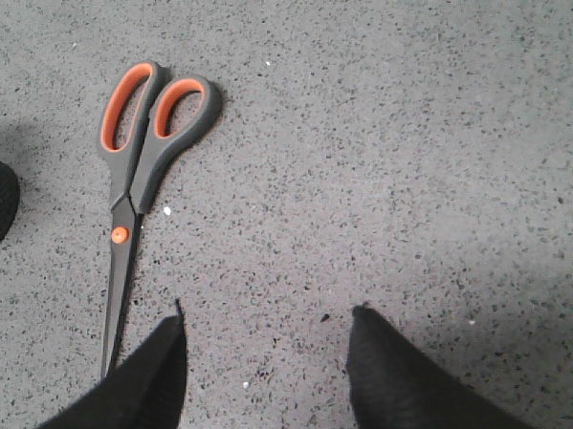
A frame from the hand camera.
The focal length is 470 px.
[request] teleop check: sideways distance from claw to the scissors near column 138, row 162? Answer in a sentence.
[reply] With respect to the gripper tips, the lateral displacement of the scissors near column 138, row 162 is 3.1 in to the left.
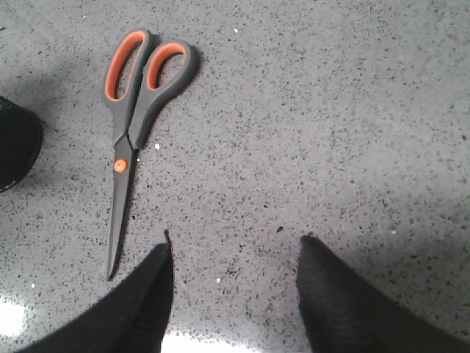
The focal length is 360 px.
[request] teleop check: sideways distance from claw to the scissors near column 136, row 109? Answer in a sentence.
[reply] With respect to the gripper tips, the lateral displacement of the scissors near column 136, row 109 is 3.0 in to the left.
